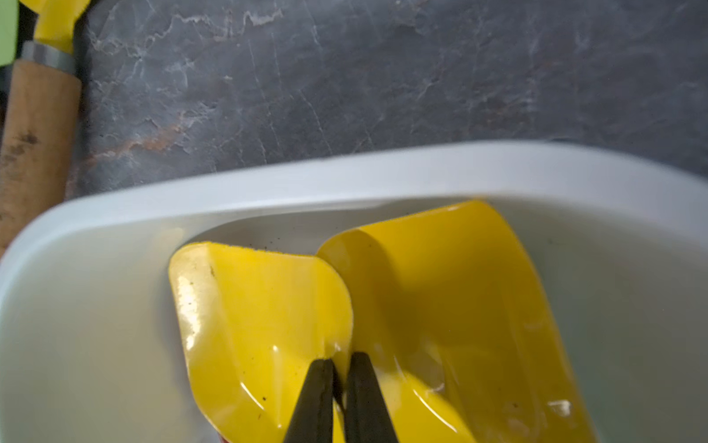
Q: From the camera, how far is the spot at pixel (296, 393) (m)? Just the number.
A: 0.098
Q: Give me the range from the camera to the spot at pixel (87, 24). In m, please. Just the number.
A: 0.129
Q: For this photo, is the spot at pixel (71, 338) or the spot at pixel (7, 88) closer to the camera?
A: spot at pixel (71, 338)
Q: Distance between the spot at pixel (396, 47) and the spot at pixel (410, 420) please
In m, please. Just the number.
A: 0.113
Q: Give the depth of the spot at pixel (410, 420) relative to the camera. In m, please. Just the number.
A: 0.097
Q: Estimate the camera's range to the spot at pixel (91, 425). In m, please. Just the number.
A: 0.088
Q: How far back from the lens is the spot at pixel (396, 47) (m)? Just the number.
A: 0.100
